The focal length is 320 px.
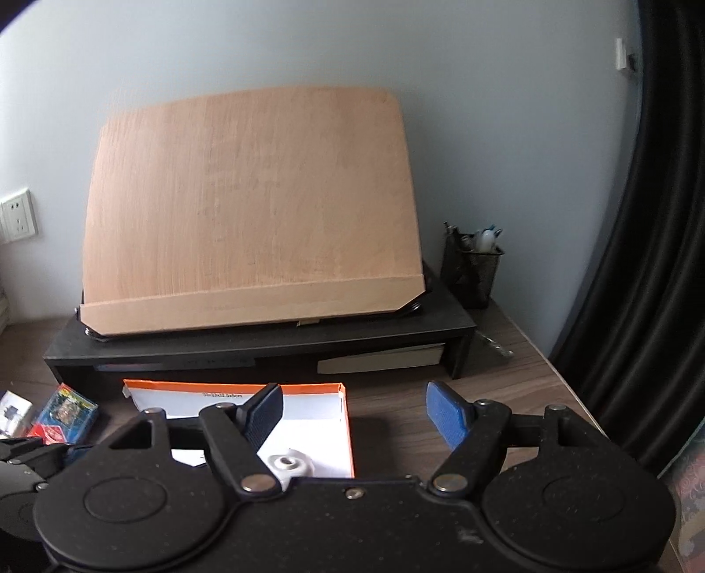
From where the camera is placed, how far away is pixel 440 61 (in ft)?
1.175

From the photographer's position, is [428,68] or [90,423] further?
[428,68]

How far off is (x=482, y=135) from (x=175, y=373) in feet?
1.785

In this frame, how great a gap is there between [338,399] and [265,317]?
102mm

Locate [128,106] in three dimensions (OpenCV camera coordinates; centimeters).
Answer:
(-31.1, -27.8, 30.9)

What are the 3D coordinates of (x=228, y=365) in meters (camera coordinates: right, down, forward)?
(-0.147, 0.067, 0.364)

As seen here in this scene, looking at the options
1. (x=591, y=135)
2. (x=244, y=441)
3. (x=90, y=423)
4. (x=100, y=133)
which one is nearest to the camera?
(x=244, y=441)

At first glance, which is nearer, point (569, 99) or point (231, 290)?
point (231, 290)

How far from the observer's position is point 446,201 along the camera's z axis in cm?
48.0

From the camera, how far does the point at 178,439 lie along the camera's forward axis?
0.080 meters

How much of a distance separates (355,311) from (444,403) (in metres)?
0.213

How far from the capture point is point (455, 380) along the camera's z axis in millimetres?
364

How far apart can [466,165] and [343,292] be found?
306mm

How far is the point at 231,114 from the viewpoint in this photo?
0.313 m

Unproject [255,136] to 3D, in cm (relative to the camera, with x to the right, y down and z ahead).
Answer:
(-10.9, -19.0, 31.8)

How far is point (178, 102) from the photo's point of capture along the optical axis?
30.1 cm

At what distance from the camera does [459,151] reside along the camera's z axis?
43.9 cm

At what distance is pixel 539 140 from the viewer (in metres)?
0.443

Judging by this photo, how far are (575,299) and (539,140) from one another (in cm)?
40.4

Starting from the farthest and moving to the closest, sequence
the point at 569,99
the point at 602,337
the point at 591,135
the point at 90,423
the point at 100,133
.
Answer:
the point at 602,337
the point at 591,135
the point at 569,99
the point at 100,133
the point at 90,423

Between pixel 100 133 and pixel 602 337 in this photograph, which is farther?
pixel 602 337

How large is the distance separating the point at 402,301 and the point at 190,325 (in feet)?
0.693

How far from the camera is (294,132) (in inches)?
12.80
